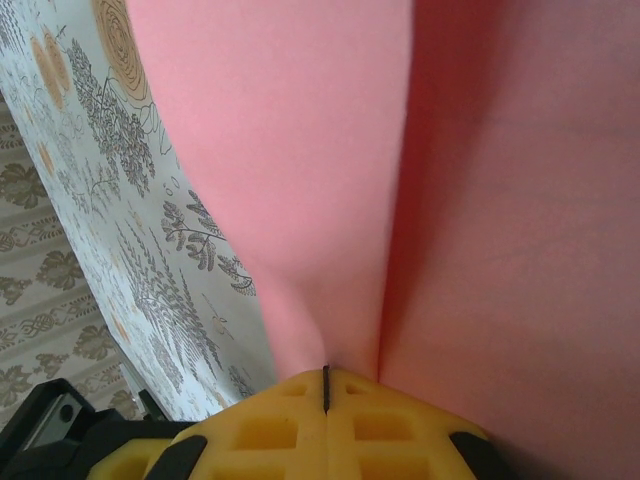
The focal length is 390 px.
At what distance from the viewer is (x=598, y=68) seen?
0.035m

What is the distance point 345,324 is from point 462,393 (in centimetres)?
2.7

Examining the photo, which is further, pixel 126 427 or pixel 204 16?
pixel 126 427

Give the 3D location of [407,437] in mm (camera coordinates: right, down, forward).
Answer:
(15, 35, 68)

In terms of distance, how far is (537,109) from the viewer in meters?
0.040

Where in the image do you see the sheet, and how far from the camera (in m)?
[301, 150], 0.073 m

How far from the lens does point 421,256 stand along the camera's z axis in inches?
2.37

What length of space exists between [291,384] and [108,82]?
0.130m

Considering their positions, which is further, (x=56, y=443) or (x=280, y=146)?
(x=56, y=443)

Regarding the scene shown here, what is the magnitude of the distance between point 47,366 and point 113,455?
26.26 inches

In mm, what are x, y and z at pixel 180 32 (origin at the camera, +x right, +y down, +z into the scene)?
(-32, -47, 87)

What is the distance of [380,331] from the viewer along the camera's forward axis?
76 mm

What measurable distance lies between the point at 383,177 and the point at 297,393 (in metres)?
0.047

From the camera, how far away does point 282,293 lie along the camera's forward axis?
0.096 m

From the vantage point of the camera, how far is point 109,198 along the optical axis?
0.221m

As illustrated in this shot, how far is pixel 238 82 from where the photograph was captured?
0.263 feet

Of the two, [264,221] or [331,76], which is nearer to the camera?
[331,76]

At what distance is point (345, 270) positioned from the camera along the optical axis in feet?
0.250
